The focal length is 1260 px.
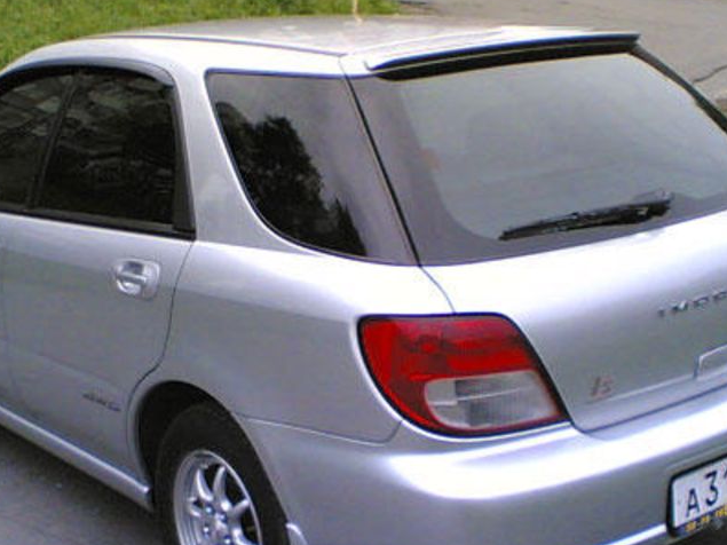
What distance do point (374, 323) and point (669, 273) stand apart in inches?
31.0

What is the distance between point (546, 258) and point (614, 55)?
1071 millimetres

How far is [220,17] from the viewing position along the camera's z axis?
16171mm

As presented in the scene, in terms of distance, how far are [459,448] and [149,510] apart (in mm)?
1348

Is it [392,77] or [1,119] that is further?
[1,119]

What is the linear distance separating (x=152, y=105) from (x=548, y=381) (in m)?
1.54

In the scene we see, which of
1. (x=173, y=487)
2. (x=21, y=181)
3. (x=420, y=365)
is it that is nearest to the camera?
(x=420, y=365)

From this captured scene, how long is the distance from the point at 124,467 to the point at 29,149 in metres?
1.20

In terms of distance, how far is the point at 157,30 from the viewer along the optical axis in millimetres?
4221

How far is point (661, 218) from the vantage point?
11.0 feet

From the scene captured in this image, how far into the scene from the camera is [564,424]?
2975 millimetres

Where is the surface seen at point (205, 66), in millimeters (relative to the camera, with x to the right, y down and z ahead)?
(-457, -594, 3639)

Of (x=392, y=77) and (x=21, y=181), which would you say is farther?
(x=21, y=181)

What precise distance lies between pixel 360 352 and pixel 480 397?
30cm

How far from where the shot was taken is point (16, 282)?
4.18 m

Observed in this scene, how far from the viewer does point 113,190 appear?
12.6 ft

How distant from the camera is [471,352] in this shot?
2.88 m

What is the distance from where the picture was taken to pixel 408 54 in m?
3.37

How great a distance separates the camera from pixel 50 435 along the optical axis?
4.24 meters

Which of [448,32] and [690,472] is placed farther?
[448,32]

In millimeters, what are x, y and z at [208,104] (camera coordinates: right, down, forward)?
(-436, -473, 3548)

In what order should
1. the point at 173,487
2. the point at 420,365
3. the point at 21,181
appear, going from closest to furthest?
1. the point at 420,365
2. the point at 173,487
3. the point at 21,181

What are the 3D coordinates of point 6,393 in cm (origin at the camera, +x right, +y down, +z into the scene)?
(-127, 43, 445)
